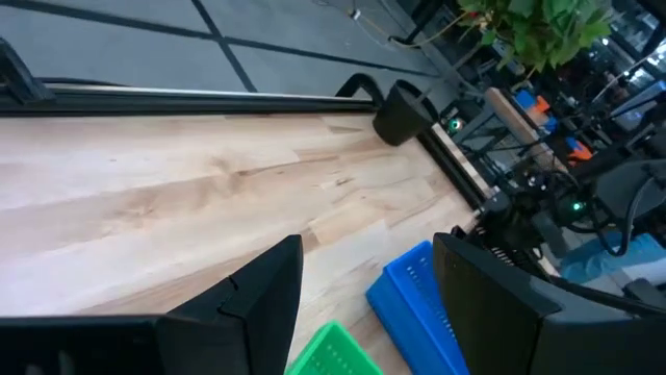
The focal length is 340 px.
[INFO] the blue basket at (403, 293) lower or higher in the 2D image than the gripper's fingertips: lower
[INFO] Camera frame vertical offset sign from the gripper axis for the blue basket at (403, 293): down
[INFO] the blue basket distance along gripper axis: 219 mm
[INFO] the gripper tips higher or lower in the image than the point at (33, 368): higher
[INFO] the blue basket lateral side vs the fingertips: right
